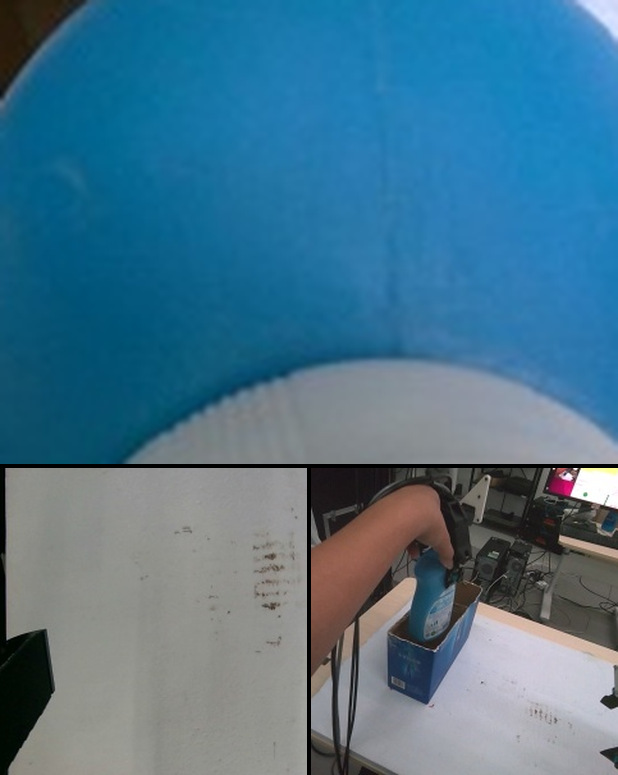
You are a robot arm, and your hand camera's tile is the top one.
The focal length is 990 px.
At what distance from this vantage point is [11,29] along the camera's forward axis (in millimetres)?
313

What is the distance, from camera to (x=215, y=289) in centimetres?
8.0

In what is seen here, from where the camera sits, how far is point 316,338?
7.9 centimetres

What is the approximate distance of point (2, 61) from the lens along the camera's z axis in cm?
28.5

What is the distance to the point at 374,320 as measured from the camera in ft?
0.263

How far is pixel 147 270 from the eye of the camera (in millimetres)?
81

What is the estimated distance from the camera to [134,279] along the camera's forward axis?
3.18 inches

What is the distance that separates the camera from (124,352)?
0.080 metres
